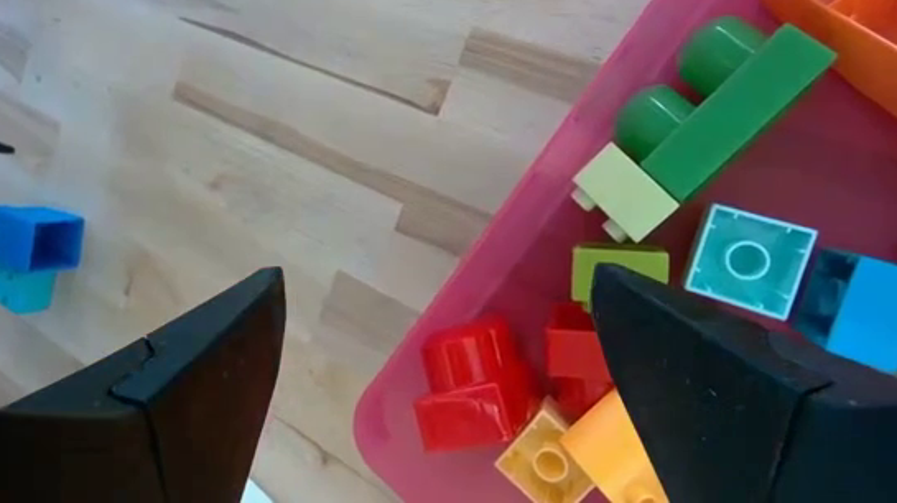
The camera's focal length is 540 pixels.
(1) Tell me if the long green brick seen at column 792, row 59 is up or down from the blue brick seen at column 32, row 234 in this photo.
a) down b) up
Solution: b) up
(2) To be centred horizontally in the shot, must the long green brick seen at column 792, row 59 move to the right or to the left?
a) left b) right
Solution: a) left
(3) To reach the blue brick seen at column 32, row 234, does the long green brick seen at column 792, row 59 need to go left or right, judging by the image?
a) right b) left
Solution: b) left
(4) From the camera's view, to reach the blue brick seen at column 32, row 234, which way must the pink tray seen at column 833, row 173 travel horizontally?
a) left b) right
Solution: a) left
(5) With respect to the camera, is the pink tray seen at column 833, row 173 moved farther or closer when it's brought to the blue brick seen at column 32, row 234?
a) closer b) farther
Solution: b) farther
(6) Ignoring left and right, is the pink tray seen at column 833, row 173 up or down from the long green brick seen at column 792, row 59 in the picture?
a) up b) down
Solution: b) down
